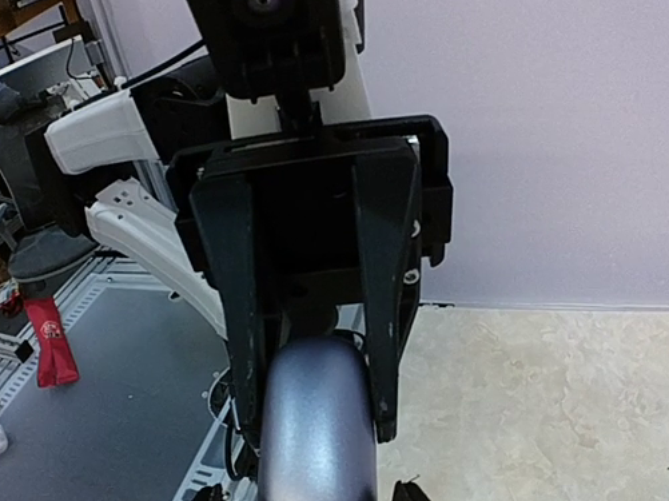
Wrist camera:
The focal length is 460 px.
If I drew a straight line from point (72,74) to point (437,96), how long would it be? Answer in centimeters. 69.8 cm
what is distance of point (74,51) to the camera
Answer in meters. 0.678 m
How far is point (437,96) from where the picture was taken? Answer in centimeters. 45.4 cm
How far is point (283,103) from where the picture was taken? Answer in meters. 0.149 m
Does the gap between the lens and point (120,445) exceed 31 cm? yep
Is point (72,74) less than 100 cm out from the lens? yep
